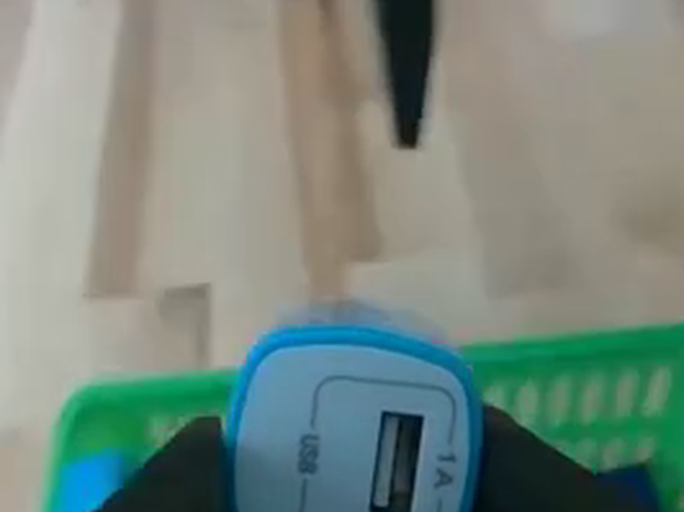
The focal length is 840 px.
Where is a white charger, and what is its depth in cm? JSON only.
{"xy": [356, 420], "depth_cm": 9.3}
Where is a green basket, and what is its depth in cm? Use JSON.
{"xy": [669, 397], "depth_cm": 18.3}
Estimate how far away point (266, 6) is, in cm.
35.6
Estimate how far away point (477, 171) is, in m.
0.281
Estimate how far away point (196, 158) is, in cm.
30.9
